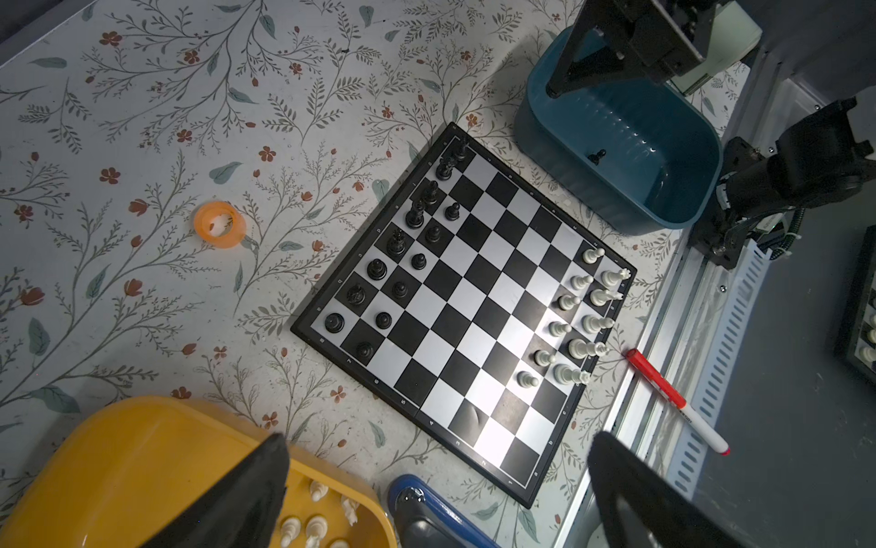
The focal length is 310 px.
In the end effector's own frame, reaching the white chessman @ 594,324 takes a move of 18 cm to the right, 11 cm down and 22 cm forward.
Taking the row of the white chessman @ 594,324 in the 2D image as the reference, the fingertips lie below it.
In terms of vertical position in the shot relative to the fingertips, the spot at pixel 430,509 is further down.
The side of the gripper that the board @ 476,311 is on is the right.
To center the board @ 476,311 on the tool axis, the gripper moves 4 cm to the right and 9 cm down.
